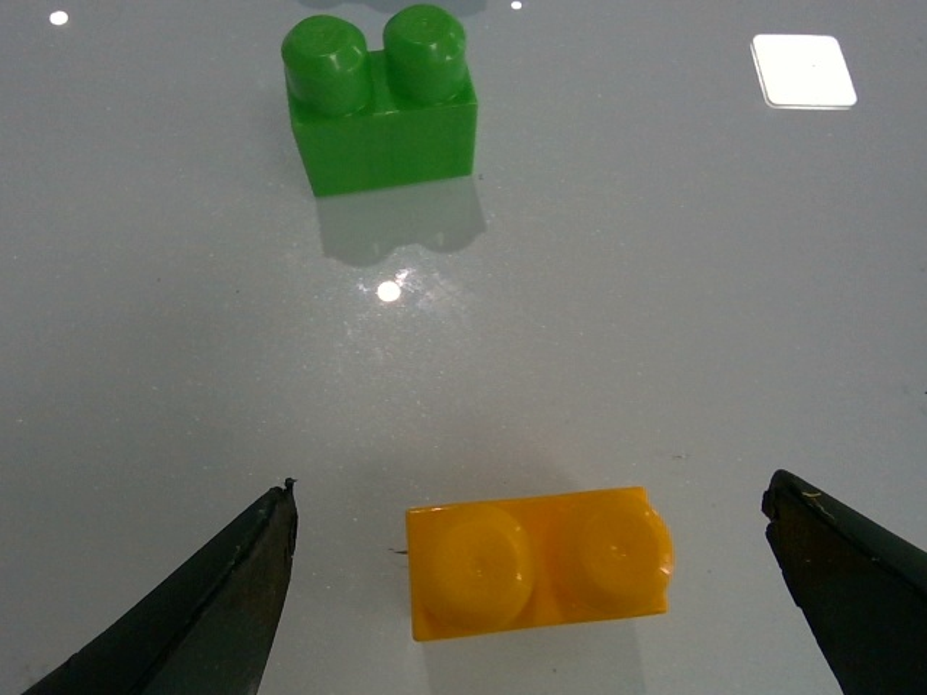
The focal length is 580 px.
Prompt: Drawing a vertical divider line midway between the green brick at (x=381, y=102) and the yellow block at (x=539, y=562), which side of it is the yellow block at (x=539, y=562) on, right or left?
[a] right
[b] left
Response: [a]

Prompt: The arm must reach the yellow block at (x=539, y=562), starting from the green brick at (x=381, y=102); which direction across the image is that, right or left?
[a] left
[b] right
Response: [b]

Prompt: If the robot must leave behind whichever item appears nearer the bottom of the photo, which of the green brick at (x=381, y=102) or the yellow block at (x=539, y=562) does it take?
[a] the yellow block
[b] the green brick
Response: [b]

